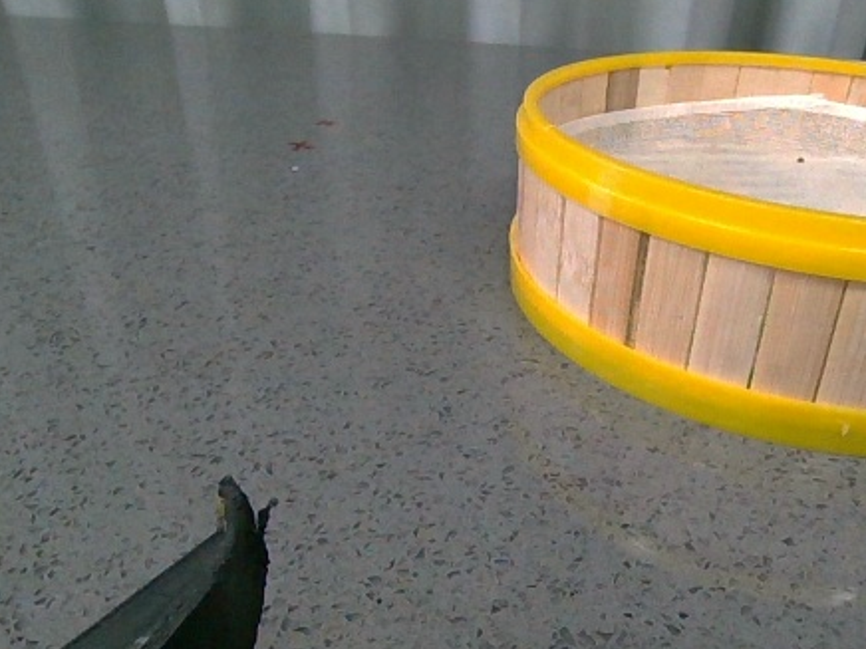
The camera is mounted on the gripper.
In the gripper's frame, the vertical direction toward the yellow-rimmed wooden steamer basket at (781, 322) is down.
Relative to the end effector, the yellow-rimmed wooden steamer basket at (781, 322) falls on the right.
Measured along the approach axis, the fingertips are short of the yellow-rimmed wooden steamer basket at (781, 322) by 108 mm.
